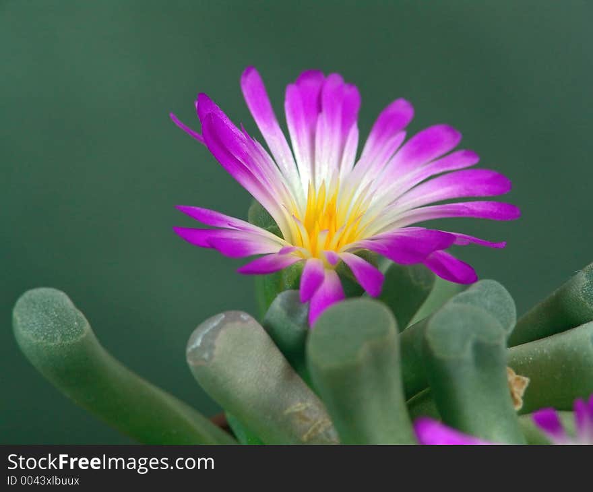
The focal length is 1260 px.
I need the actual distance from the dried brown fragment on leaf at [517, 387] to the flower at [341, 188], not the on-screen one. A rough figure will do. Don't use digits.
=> two centimetres
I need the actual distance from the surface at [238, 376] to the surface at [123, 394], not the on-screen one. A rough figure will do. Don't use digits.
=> one centimetre
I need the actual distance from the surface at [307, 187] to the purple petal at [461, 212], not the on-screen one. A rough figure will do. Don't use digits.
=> one centimetre
